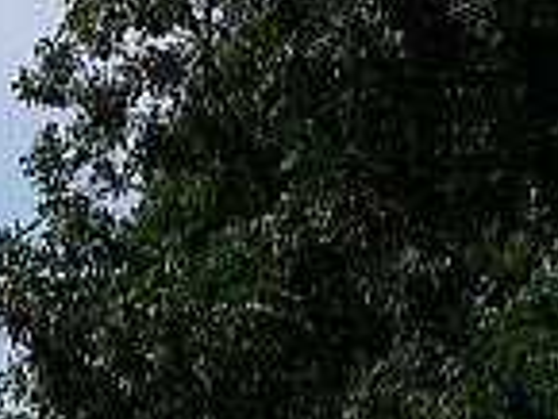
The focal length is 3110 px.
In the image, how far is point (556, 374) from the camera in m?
22.5

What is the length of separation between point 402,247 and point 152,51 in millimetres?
3420

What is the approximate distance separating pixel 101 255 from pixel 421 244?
13.0 feet

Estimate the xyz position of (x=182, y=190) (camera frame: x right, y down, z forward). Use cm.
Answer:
(-89, -18, 2911)

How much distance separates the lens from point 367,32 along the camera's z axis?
26547mm

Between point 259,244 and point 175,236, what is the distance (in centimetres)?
107

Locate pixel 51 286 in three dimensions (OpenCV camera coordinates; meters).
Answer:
(-2.22, 0.76, 30.63)

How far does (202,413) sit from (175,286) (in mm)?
1297

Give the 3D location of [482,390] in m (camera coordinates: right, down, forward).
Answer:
(1.68, 1.50, 26.30)

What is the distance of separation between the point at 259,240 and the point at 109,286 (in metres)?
1.96

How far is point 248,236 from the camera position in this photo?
1127 inches

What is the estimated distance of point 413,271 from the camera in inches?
1087

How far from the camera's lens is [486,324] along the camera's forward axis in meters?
24.7

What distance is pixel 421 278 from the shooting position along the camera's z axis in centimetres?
2761

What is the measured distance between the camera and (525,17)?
13.1 meters

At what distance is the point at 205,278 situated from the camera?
2851 cm

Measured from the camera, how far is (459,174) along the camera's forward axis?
16039 millimetres

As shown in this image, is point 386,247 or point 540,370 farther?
point 386,247

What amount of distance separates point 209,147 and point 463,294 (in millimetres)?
3082

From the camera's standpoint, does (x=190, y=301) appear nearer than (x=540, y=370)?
No

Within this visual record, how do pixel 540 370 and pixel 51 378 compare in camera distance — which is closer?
pixel 540 370
